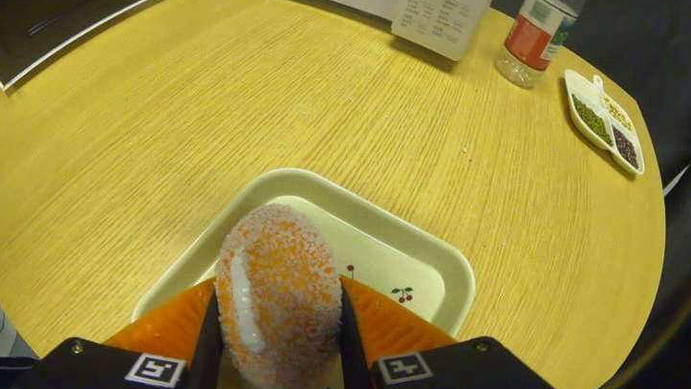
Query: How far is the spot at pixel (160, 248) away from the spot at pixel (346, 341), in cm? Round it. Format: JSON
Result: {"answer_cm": 13}
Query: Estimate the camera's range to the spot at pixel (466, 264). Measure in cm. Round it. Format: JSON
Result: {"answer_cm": 18}
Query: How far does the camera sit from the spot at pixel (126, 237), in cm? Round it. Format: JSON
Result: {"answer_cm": 16}
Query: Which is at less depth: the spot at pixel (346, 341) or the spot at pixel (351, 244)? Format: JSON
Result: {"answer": "spot at pixel (346, 341)"}
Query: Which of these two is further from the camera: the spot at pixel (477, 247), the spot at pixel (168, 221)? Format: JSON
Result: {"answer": "spot at pixel (477, 247)"}
